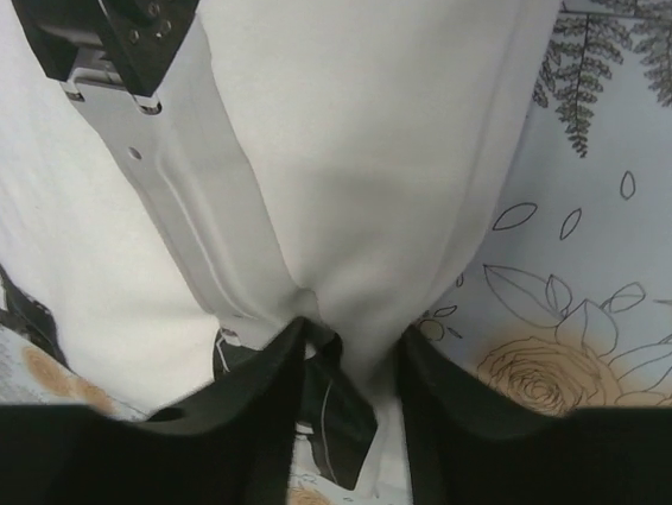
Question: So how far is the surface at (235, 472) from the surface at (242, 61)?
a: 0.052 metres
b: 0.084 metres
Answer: b

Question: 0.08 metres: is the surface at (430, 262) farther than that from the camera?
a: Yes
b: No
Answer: a

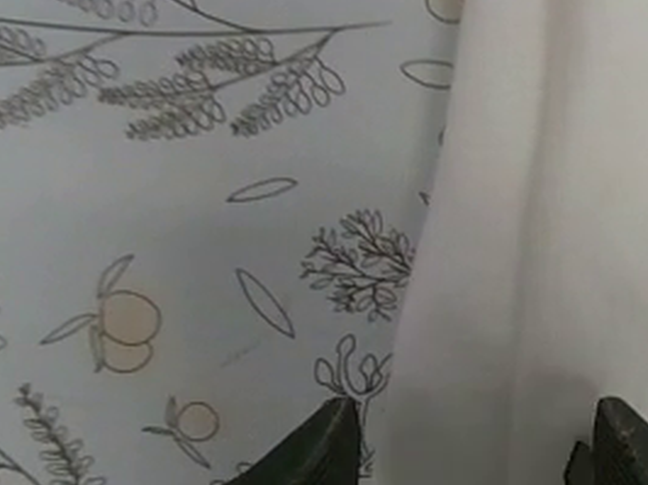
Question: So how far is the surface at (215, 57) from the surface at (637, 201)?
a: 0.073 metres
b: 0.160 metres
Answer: a

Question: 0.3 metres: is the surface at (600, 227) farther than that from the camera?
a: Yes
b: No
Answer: b

